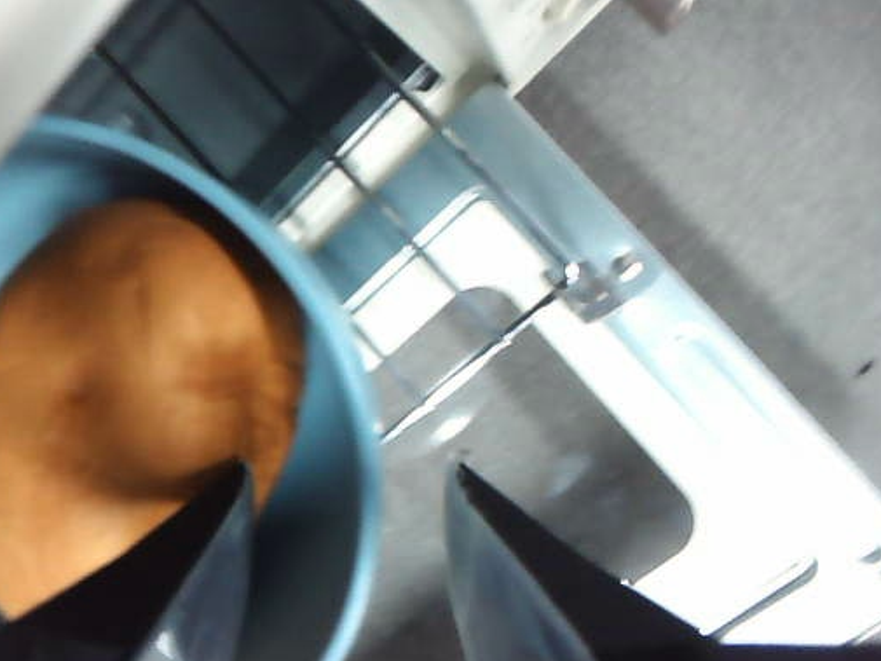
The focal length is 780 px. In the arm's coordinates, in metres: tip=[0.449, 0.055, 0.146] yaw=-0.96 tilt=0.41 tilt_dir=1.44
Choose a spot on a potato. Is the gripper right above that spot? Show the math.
Potato: pixel (109, 396)
Where the gripper would land: (356, 482)
Error right in the picture ≈ -0.036 m
Error up in the picture ≈ 0.015 m
Picture right, in the arm's axes = (cos(yaw), sin(yaw)) = (cos(-0.96), sin(-0.96)) = (0.574, -0.819)
Picture up, in the arm's axes = (-sin(yaw), cos(yaw)) = (0.819, 0.574)
Move = error right · picture right + error up · picture up = -0.036 · (0.574, -0.819) + 0.015 · (0.819, 0.574) = (-0.008, 0.038) m
Goal = tip + move = (0.449, 0.055) + (-0.008, 0.038) = (0.441, 0.093) m
Distance to move = √((-0.008)² + 0.038²) = 0.039 m
Lined up (within 0.02 m)? 0.039 ≥ 0.02, so no
